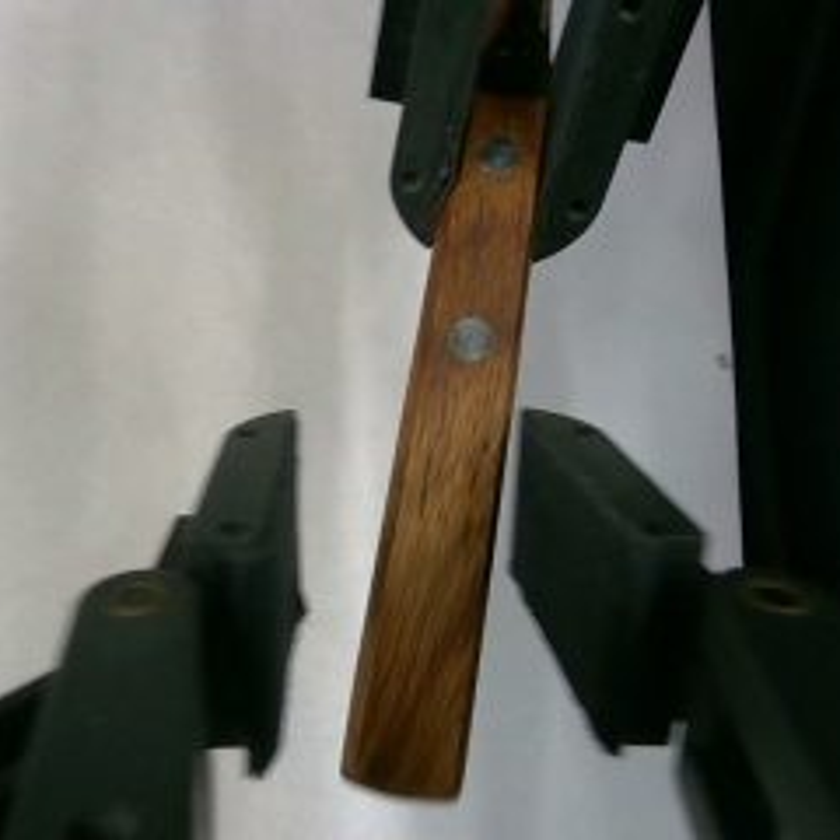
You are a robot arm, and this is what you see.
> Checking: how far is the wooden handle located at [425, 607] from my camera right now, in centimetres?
approximately 9.8 centimetres
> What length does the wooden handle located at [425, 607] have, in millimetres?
approximately 96 millimetres
